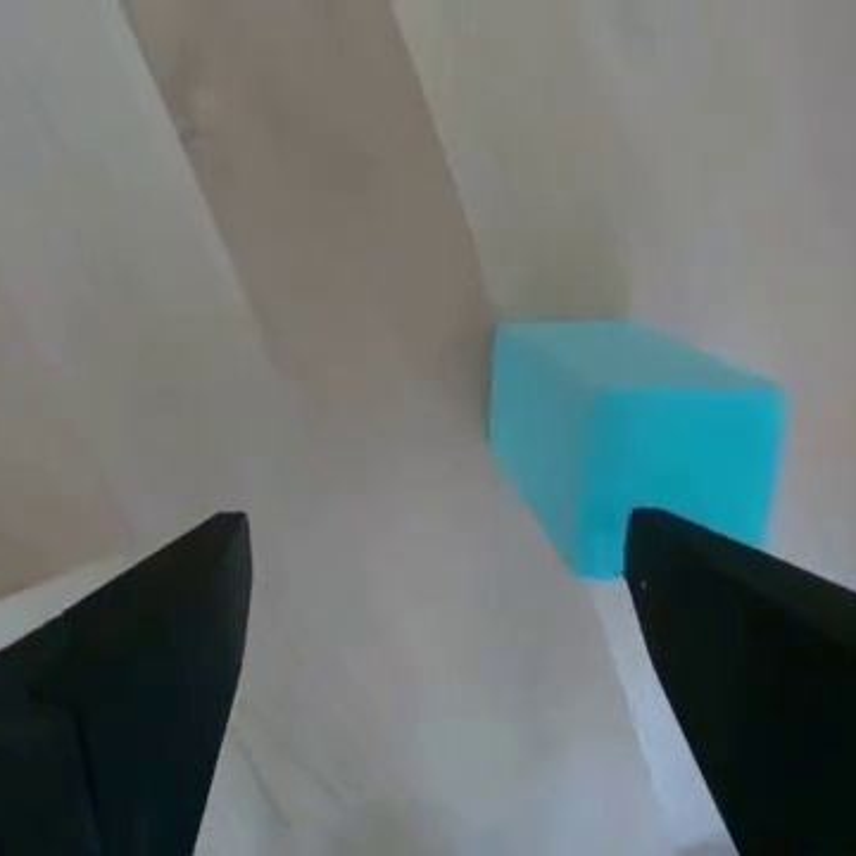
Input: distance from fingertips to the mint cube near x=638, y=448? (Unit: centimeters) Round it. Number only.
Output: 3
